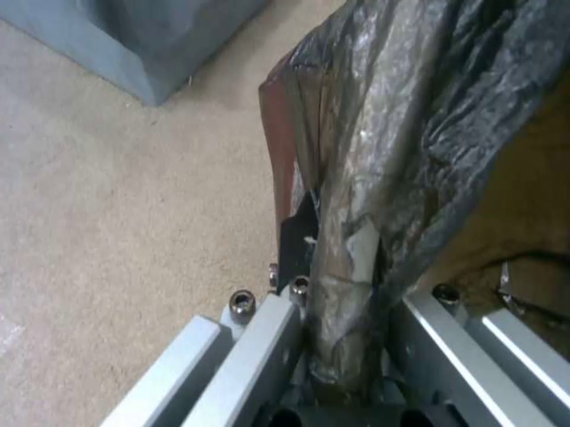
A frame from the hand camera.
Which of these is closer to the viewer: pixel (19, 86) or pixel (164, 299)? pixel (164, 299)
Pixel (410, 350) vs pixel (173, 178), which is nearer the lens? pixel (410, 350)
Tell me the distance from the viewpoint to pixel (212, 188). 18.4 inches
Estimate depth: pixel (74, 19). 20.5 inches
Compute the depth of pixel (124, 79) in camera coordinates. 21.7 inches
